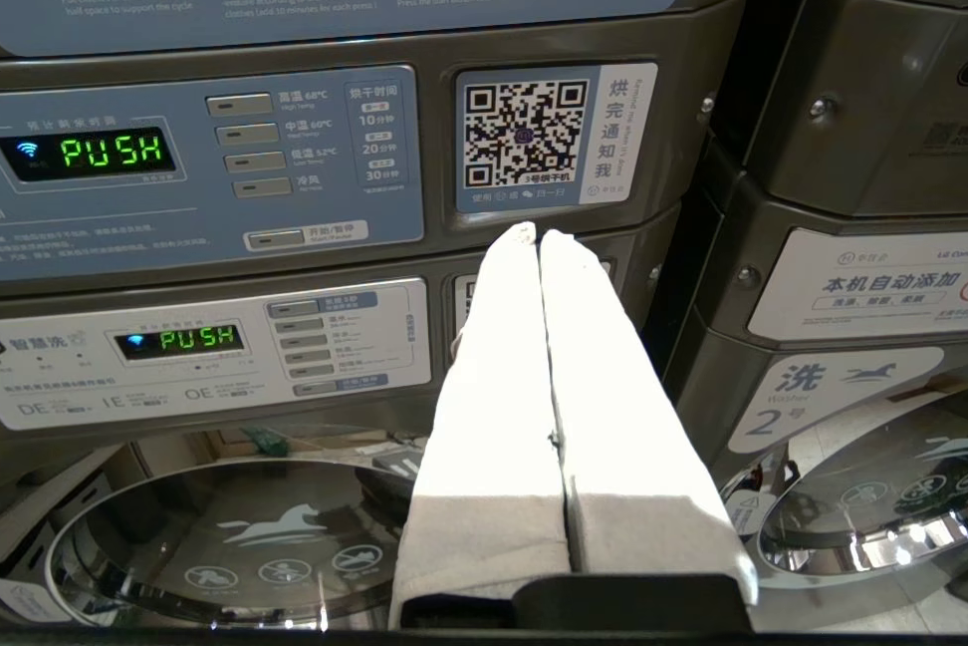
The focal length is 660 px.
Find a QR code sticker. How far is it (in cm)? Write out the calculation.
Position in the image: (523, 116)
Opposite edges: (464, 136), (581, 132)
Span in the image = sqrt((581 - 464)^2 + (136 - 132)^2) = 117 px
Actual span: about 6.3 cm
Depth = focal length * actual span / span in the image = 660 * 6.3 / 117 = 35.5 cm
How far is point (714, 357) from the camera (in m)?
0.54
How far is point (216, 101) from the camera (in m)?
0.29
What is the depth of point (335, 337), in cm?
41.7
